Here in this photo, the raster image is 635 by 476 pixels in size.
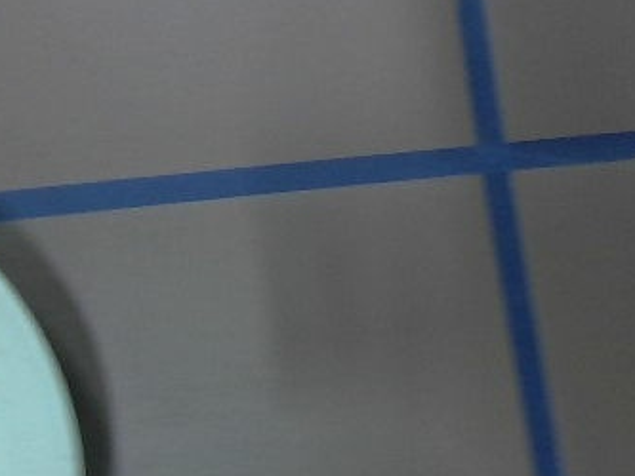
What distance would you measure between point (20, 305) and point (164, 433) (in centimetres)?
6.4

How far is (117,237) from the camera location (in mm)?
313

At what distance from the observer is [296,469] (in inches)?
12.19

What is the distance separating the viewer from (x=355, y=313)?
1.023 ft

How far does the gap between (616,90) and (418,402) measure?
13.3 centimetres

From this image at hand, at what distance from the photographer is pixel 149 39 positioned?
1.041 feet

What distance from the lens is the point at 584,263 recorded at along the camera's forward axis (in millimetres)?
313

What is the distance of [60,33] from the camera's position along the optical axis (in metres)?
0.317

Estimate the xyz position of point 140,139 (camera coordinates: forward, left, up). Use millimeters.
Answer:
(316, 61, 34)

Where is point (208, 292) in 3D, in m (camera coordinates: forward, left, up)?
(0.312, 0.037, -0.019)

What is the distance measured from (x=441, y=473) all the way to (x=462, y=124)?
124 millimetres

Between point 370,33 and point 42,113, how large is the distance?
117 millimetres

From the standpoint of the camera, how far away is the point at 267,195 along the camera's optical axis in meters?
0.314

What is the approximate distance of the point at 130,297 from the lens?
31.2cm

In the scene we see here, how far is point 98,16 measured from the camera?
12.50 inches

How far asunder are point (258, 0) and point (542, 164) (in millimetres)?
116

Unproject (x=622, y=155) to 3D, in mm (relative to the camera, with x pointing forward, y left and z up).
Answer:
(315, -110, 30)
